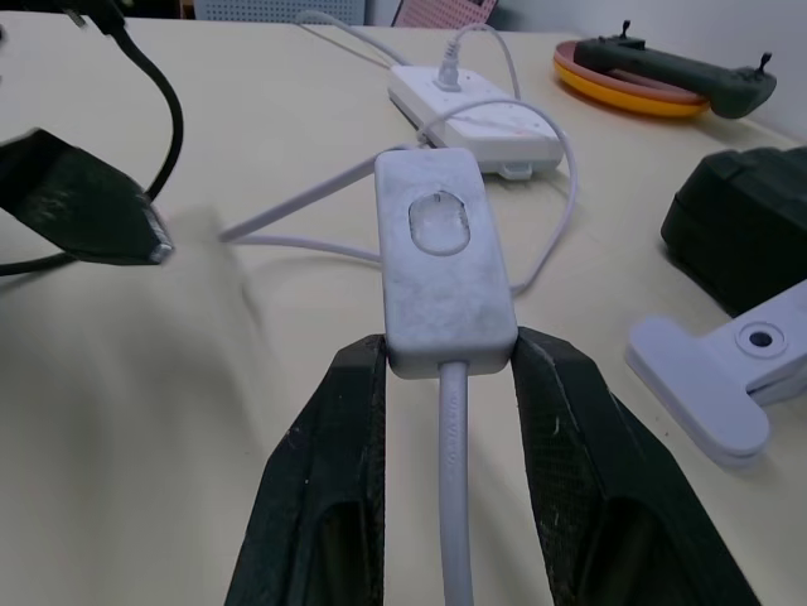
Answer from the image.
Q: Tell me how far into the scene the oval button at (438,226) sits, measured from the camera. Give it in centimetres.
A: 10.5cm
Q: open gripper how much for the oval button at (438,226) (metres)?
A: 0.012m
